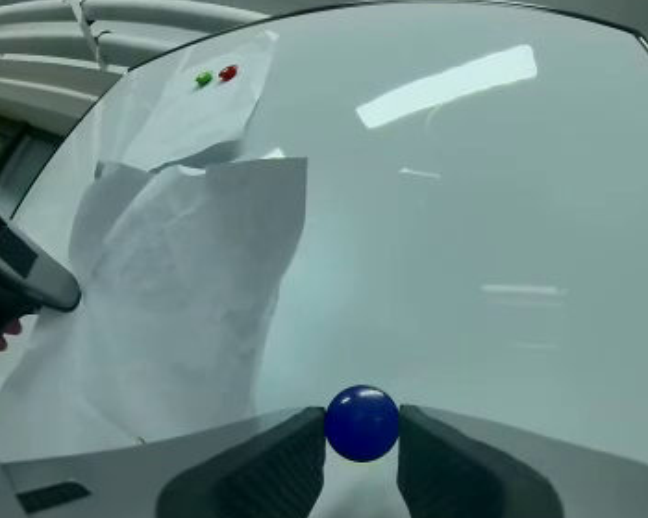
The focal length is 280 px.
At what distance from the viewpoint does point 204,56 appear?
1.474 feet

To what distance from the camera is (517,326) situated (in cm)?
11.4

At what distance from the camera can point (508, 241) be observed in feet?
0.44

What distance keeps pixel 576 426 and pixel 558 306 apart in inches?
2.37

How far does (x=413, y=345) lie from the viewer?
0.417 feet

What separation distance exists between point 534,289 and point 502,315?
0.02 metres

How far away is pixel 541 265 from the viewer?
12.2cm

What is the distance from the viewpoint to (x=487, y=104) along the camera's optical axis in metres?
0.19

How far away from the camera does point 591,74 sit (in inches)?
6.90

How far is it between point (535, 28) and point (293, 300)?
16.97 inches

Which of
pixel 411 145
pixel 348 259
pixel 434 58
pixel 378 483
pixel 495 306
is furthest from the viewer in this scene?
pixel 434 58

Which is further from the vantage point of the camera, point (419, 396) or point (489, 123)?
point (489, 123)

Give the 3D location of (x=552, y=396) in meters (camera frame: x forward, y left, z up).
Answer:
(0.094, -0.103, -0.064)

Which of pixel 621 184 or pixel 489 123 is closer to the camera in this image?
pixel 621 184

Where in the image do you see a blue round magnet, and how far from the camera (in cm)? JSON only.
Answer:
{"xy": [363, 426], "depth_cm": 9.2}

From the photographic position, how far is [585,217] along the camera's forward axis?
0.407 ft

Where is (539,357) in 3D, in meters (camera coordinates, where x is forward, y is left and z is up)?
(0.104, -0.101, -0.047)

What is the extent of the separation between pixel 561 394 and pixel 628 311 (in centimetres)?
6.2
